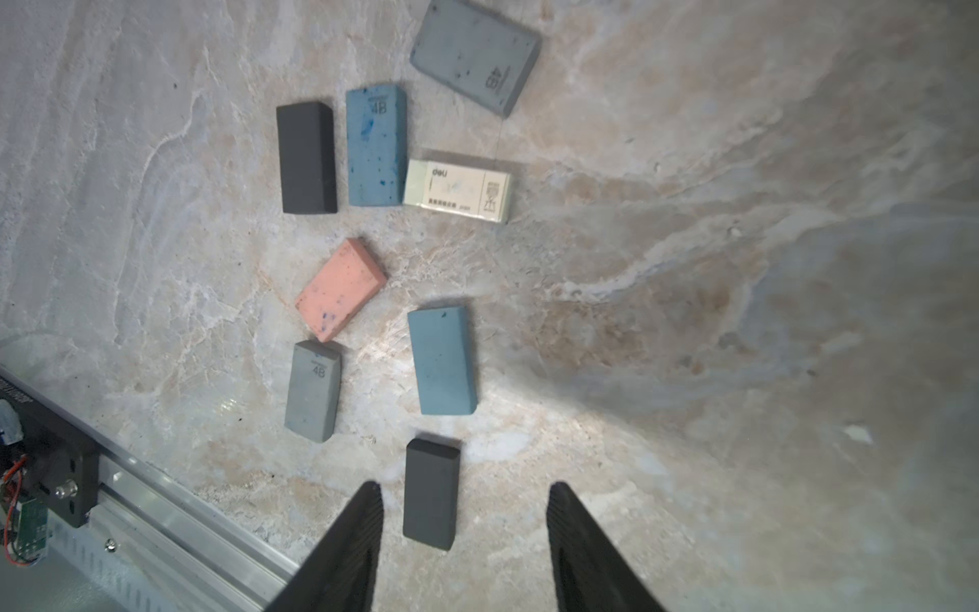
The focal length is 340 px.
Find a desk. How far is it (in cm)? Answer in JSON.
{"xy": [689, 317], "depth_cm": 12.7}
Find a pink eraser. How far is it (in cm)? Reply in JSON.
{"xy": [342, 288], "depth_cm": 16.0}
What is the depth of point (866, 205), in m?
0.108
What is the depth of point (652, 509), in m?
0.140
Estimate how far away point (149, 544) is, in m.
0.250
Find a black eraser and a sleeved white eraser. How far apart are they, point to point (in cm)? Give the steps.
Black eraser: at (431, 492), depth ≈ 16.1 cm
Sleeved white eraser: at (458, 190), depth ≈ 13.5 cm
Offset across the image ≈ 12.4 cm
Depth offset = 16.1 - 13.5 = 2.6 cm
Total distance = √(offset across the image² + depth offset²) = √(12.4² + 2.6²) = 12.7 cm
